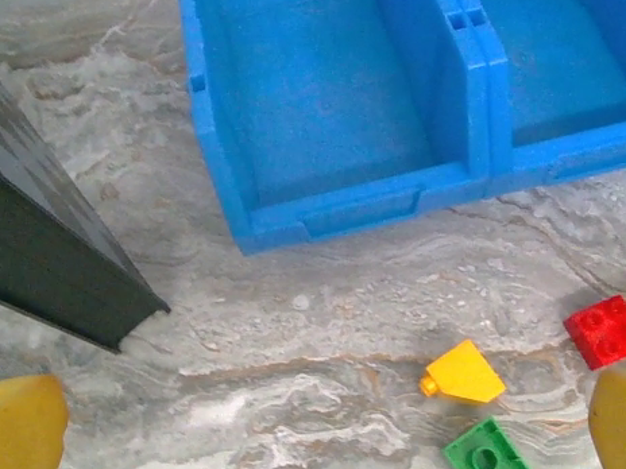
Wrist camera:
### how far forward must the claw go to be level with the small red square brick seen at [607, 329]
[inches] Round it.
It's 7 in.

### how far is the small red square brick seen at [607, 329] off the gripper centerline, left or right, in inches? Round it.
6 in to the right.

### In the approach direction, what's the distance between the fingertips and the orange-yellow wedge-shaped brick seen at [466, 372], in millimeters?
147 mm along the approach axis.

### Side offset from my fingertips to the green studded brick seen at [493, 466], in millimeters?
From here, 88 mm to the right.

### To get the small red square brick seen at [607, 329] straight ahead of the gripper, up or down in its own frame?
For pointing at the small red square brick seen at [607, 329], the required vertical shift in the end effector's frame is down.

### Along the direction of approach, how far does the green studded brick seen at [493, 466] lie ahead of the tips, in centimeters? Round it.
Approximately 12 cm.

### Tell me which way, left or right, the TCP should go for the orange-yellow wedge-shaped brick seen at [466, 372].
Right, I think.

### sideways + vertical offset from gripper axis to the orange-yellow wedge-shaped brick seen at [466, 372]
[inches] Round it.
Move the gripper 3 in to the right and 5 in down.

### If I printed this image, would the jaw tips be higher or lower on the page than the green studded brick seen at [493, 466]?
In the image, the jaw tips appear higher than the green studded brick seen at [493, 466].

